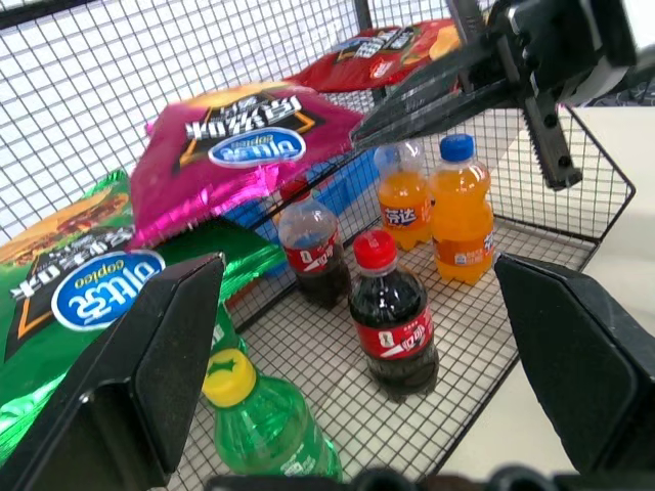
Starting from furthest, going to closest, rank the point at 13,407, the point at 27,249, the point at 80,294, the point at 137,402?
1. the point at 27,249
2. the point at 80,294
3. the point at 13,407
4. the point at 137,402

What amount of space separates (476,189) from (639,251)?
0.188 m

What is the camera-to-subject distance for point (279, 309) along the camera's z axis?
47.1 centimetres

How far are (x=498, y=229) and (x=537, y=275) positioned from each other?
0.416 metres

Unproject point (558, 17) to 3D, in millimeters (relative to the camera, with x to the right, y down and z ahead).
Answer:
(89, -88, 153)

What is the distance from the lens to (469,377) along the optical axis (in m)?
0.348

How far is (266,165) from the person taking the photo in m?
0.200

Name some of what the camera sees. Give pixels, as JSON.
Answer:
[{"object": "blue crate", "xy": [348, 184]}]

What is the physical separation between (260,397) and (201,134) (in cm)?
16.0

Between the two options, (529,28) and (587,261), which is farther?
(587,261)

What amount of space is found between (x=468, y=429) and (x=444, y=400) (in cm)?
3.0

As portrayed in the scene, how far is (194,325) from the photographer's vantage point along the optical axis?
0.265 ft

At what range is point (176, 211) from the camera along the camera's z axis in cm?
19.2

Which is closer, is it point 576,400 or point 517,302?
point 576,400

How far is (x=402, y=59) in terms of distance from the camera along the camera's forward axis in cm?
32.4

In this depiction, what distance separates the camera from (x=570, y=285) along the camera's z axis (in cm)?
7.6

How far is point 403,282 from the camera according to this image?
0.959 ft

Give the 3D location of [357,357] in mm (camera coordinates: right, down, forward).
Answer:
(29, 109, 392)
